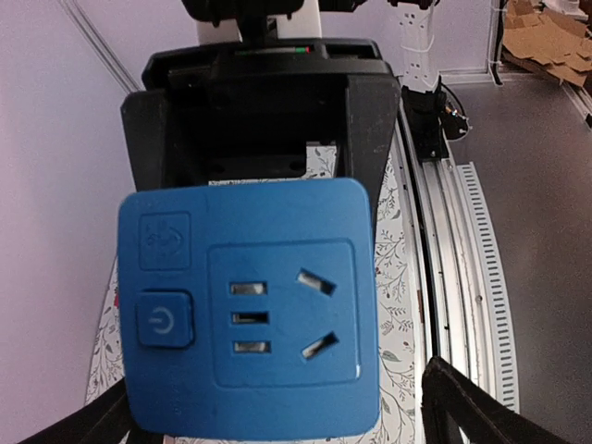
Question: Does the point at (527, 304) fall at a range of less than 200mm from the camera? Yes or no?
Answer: no

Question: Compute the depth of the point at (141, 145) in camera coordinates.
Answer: 100mm

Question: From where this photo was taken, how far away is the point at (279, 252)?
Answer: 66mm

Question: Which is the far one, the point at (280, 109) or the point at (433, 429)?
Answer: the point at (280, 109)

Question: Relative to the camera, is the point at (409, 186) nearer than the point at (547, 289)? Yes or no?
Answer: no

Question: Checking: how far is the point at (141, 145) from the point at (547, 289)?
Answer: 596mm

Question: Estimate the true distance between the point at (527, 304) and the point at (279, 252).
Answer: 540mm

